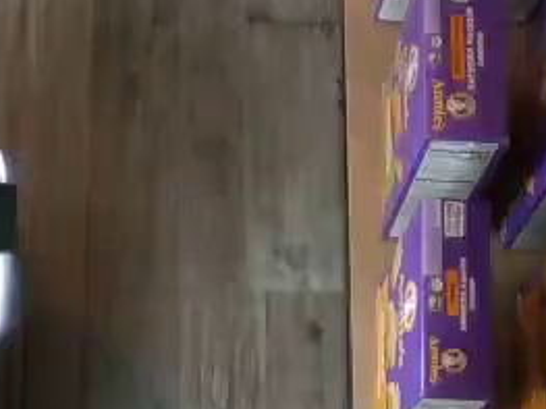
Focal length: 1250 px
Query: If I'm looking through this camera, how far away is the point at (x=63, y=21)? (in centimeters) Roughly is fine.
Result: 112 centimeters.
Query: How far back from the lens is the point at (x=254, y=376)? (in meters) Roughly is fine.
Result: 1.02 meters.
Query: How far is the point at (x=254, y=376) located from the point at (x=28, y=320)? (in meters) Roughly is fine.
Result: 0.19 meters.
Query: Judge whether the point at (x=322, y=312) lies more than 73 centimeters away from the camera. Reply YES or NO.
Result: YES.
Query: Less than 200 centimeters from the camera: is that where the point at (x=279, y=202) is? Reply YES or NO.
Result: YES.
